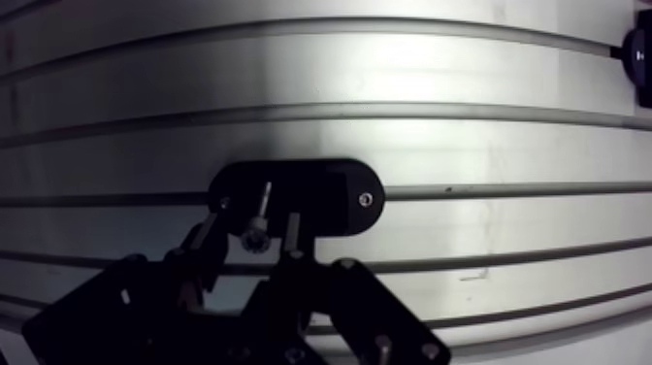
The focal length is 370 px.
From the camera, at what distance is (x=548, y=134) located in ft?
0.69

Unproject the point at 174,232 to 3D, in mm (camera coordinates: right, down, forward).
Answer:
(-98, 26, 233)

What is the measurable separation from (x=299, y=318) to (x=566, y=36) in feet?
0.76

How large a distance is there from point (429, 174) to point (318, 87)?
0.273 ft

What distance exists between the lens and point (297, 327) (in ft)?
0.34

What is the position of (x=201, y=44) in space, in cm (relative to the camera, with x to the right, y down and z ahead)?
(-7.1, -8.7, 19.8)

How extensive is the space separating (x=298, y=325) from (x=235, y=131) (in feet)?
0.45

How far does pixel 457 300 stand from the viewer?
9.56 inches

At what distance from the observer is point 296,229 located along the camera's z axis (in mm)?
161

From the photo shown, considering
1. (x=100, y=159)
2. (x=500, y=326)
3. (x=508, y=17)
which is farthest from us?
(x=500, y=326)

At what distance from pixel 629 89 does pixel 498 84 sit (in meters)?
0.12

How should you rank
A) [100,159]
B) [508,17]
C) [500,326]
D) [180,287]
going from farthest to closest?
1. [500,326]
2. [100,159]
3. [508,17]
4. [180,287]

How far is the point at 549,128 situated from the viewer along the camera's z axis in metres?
0.21

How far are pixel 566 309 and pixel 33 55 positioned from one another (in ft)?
1.51

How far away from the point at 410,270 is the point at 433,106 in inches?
4.22

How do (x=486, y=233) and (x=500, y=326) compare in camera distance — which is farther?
(x=500, y=326)

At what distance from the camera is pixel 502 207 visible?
8.79 inches

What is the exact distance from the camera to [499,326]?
0.25 m

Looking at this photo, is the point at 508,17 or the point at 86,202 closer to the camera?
the point at 508,17

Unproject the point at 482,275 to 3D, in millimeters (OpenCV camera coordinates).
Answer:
(112, 57, 237)

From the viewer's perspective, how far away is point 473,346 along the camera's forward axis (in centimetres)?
25.5

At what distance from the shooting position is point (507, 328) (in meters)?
0.25

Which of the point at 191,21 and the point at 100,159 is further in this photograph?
the point at 100,159
